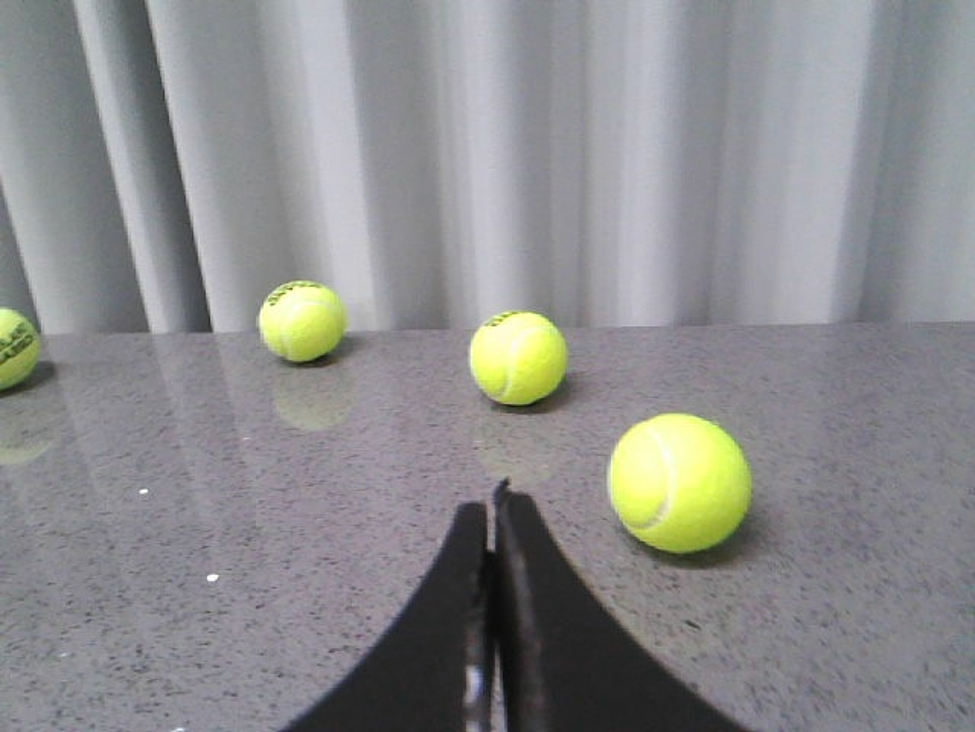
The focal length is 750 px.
width (the tennis ball at 678,479):
6.6 centimeters
the tennis ball at 678,479 depth estimate:
34.4 centimeters
